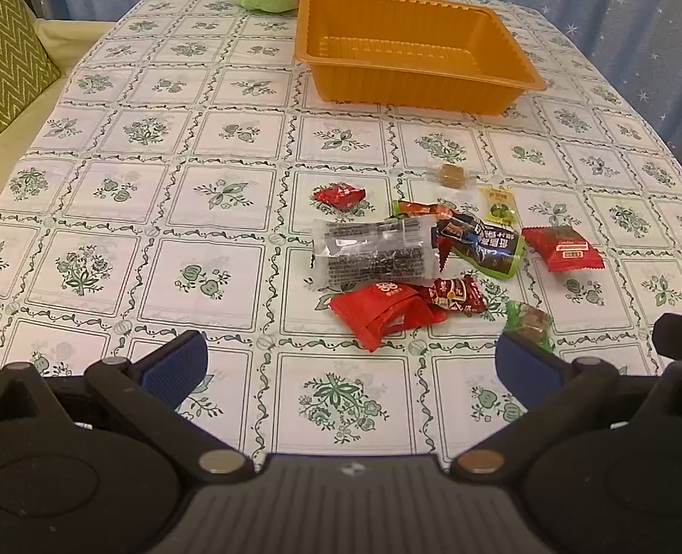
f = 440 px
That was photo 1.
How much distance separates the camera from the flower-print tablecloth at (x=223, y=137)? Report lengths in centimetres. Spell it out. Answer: forty-one centimetres
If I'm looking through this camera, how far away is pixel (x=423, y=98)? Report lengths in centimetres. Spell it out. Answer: forty-four centimetres
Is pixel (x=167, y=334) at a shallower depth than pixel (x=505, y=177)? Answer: yes
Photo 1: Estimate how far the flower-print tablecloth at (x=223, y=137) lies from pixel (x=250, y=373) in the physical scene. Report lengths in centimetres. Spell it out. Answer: twenty-four centimetres
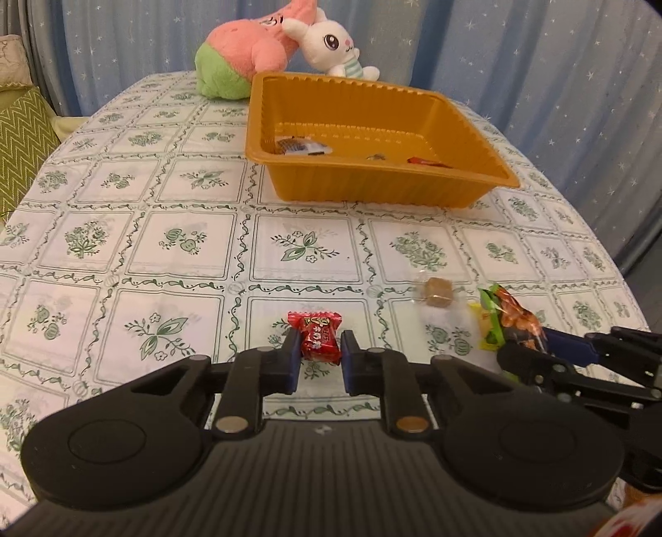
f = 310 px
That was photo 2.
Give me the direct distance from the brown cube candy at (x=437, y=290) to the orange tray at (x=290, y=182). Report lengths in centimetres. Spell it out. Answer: fifteen centimetres
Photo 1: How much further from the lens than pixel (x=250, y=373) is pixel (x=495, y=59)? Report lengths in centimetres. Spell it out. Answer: twenty-two centimetres
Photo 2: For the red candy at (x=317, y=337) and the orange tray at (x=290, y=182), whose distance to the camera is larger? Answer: the orange tray
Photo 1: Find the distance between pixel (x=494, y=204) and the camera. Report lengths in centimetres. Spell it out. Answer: thirty-seven centimetres
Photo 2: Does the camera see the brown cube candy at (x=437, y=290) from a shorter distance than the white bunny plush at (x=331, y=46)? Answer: yes
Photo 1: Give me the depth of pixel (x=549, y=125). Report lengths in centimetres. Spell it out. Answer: forty-eight centimetres
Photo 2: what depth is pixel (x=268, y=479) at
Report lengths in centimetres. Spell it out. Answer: four centimetres
